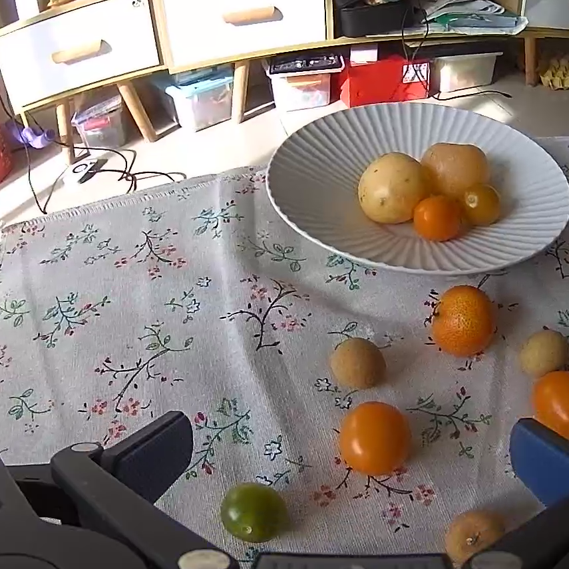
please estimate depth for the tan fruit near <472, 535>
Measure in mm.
179
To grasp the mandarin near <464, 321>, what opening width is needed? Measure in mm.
32
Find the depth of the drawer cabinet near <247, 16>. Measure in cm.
94.4
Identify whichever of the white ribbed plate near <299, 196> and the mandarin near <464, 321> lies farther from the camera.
white ribbed plate
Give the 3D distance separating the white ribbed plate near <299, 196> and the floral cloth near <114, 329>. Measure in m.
0.147
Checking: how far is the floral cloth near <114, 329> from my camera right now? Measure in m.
0.277
